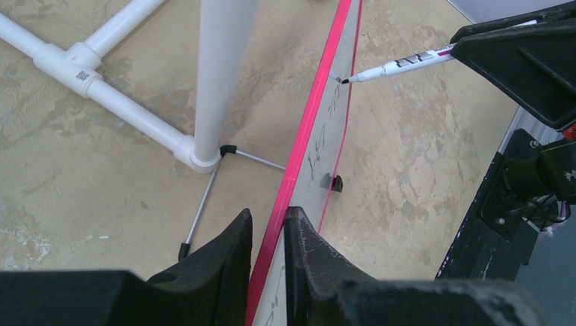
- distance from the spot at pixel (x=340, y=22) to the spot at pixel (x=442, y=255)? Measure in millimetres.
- 416 mm
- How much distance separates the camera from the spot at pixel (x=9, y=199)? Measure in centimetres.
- 34.9 cm
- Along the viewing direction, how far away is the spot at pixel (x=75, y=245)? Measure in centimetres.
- 35.4 cm
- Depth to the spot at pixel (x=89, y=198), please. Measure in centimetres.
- 37.0 cm
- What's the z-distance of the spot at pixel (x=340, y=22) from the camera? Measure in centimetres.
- 17.7 cm
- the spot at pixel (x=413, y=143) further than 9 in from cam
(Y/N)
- Y
